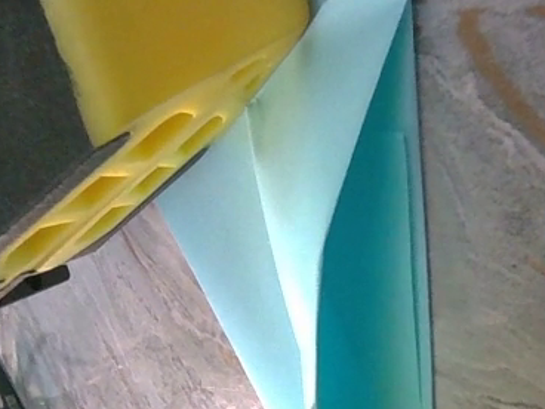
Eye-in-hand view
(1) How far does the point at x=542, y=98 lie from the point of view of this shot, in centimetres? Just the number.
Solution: 6.1
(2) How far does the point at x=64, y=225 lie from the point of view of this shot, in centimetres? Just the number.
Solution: 9.0
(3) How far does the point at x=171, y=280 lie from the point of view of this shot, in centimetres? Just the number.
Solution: 15.4
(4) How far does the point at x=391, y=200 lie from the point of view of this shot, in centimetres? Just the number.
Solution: 8.1
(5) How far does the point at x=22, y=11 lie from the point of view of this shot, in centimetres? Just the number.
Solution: 6.9
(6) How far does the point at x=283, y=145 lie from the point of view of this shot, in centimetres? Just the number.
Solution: 9.8
